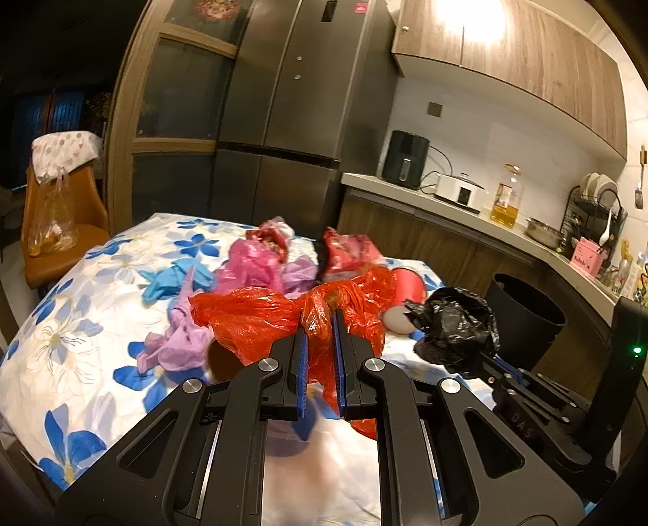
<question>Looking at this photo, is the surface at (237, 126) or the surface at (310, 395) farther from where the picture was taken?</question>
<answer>the surface at (237, 126)</answer>
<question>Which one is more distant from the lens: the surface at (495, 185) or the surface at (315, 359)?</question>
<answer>the surface at (495, 185)</answer>
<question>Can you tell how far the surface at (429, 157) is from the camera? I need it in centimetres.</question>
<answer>roughly 132.4 cm</answer>
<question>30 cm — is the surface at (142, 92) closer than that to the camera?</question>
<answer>no</answer>
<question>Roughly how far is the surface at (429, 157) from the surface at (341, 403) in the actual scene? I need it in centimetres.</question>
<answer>roughly 156.8 cm</answer>
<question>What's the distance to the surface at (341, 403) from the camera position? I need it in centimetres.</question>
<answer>roughly 6.6 cm</answer>
